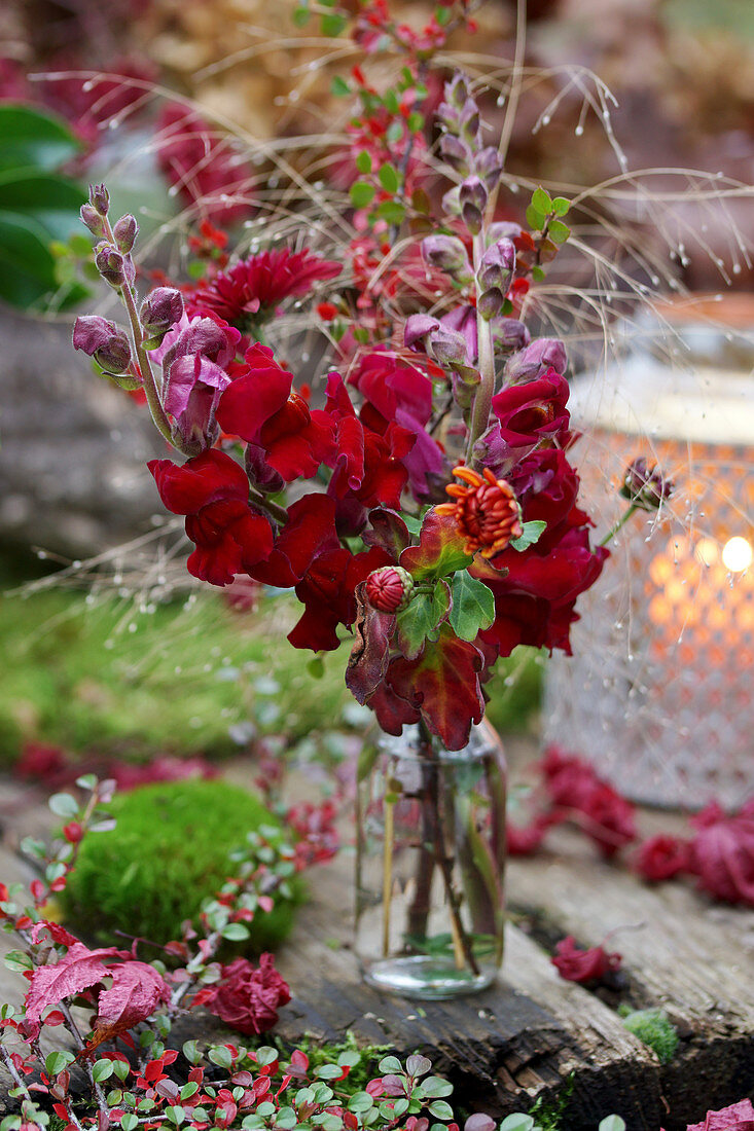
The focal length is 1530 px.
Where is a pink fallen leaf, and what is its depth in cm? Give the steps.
Location: (67, 977)
Opposite edges: (26, 1006), (114, 947)
Size in pixels = √((114 - 26)² + (1006 - 947)²) = 106 px
Real size ≈ 4.2 cm
Depth = focal length · real size / size in pixels = 1530 · 4.2 / 106 = 60.6 cm
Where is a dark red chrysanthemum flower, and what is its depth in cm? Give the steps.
Location: (261, 284)
Opposite edges: (191, 307), (333, 260)
Size in pixels = √((333 - 191)² + (307 - 260)²) = 150 px
Real size ≈ 5.9 cm
Depth = focal length · real size / size in pixels = 1530 · 5.9 / 150 = 60.2 cm
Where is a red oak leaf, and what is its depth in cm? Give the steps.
Location: (442, 687)
Opposite edges: (428, 641), (462, 748)
Size in pixels = √((462 - 428)² + (748 - 641)²) = 112 px
Real size ≈ 4.2 cm
Depth = focal length · real size / size in pixels = 1530 · 4.2 / 112 = 57.4 cm
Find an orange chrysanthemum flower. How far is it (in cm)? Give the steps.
Location: (482, 511)
Opposite edges: (461, 465), (502, 550)
Size in pixels = √((502 - 461)² + (550 - 465)²) = 94 px
Real size ≈ 3.2 cm
Depth = focal length · real size / size in pixels = 1530 · 3.2 / 94 = 52.1 cm
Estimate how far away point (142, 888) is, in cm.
73.0
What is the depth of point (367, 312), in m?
0.670
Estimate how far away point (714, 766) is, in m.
0.934
